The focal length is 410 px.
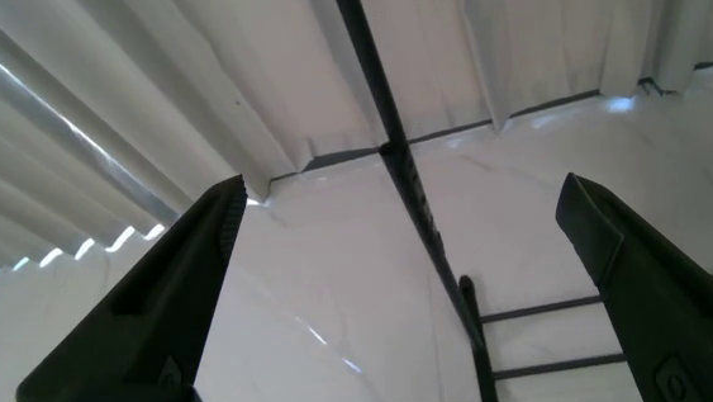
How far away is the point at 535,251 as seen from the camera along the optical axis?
116.2 centimetres

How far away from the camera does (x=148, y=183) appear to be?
1.539m

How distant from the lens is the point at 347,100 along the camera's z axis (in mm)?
1457

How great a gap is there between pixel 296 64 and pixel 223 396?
1058 mm

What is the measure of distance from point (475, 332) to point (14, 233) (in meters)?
1.960

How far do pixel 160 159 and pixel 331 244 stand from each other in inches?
26.33

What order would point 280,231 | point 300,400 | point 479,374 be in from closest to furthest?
1. point 479,374
2. point 300,400
3. point 280,231

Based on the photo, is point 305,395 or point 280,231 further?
point 280,231

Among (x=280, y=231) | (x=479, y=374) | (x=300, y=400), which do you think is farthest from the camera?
(x=280, y=231)

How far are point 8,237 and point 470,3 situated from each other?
2097 mm

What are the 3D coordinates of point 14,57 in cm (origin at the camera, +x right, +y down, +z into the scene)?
(-93.2, -39.1, 114.5)

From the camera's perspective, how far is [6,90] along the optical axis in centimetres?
123.1

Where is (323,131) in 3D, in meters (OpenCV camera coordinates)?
(-0.125, -0.270, 1.609)

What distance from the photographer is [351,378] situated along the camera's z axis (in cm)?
113.1

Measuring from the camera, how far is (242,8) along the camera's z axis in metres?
1.204

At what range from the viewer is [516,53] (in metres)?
1.340

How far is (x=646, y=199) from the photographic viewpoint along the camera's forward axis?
1.134m

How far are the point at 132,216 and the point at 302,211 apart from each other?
721 millimetres

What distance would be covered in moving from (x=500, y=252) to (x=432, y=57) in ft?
2.182

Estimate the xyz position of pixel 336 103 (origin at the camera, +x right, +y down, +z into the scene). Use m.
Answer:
(-0.071, -0.350, 1.490)

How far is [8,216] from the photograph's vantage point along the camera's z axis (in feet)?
5.614

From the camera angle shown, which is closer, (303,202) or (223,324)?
(223,324)
